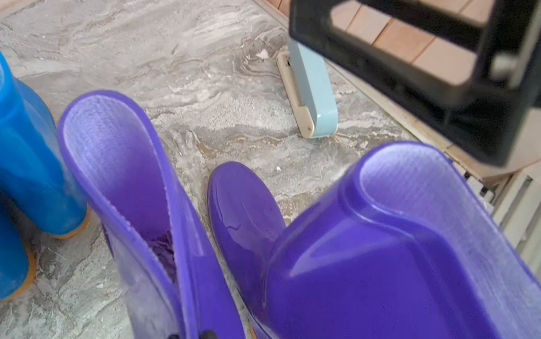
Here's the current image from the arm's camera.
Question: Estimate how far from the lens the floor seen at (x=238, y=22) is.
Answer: 54.6 centimeters

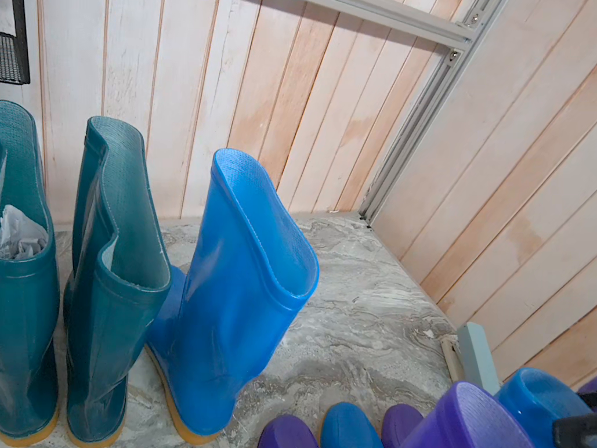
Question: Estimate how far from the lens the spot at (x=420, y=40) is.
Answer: 78.7 centimeters

